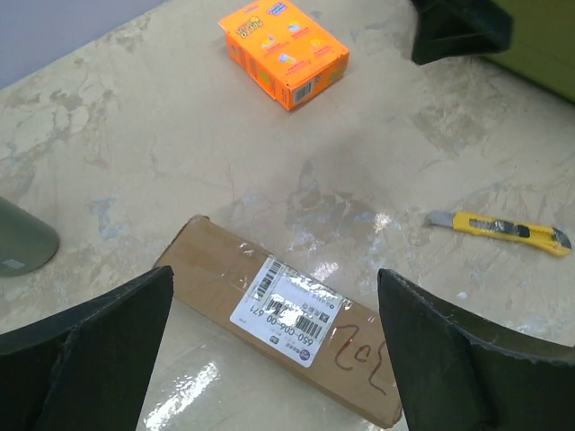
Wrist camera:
[request] If a robot asked for the leftmost of the white label at [288, 310] and the yellow utility knife at [548, 238] picked the white label at [288, 310], did it make a mistake?
[reply] no
[request] After turning the picture upside down, would the white label at [288, 310] end up nearer the top edge than the yellow utility knife at [548, 238]?
[reply] yes
[request] If a card slides sideways across the lens and the yellow utility knife at [548, 238] is still visible after the white label at [288, 310] is hidden, which side did the card come from, right or left?
[reply] left
